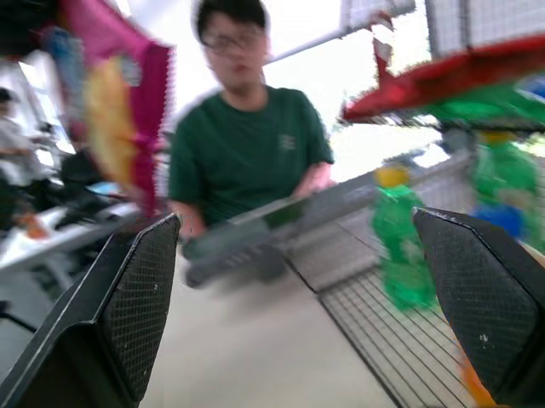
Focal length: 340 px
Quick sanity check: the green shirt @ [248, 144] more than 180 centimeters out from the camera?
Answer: nope
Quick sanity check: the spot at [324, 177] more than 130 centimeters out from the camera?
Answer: nope
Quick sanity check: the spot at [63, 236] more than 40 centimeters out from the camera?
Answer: yep
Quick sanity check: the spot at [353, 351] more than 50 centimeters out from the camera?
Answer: nope
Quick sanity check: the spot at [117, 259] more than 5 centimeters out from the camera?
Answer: yep
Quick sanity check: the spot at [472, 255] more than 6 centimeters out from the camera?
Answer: yep
